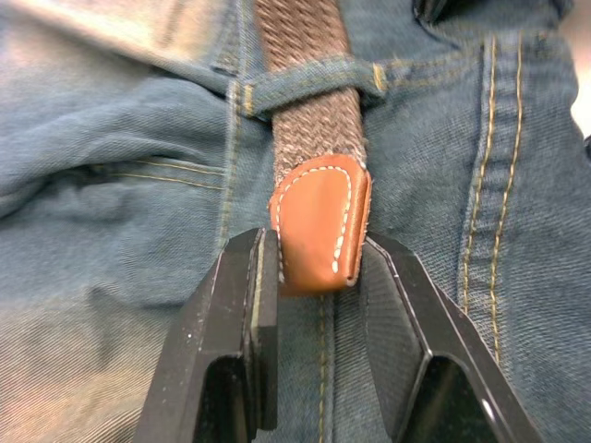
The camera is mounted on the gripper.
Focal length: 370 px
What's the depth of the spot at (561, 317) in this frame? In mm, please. Roughly 89 mm.
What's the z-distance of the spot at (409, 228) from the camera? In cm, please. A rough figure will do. It's 10 cm away.
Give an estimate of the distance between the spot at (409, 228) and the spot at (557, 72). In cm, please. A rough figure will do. 6 cm
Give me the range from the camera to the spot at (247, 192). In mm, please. It's about 115 mm away.
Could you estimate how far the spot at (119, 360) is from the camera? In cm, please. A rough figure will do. I'd estimate 10 cm.
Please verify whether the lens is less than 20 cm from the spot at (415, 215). yes
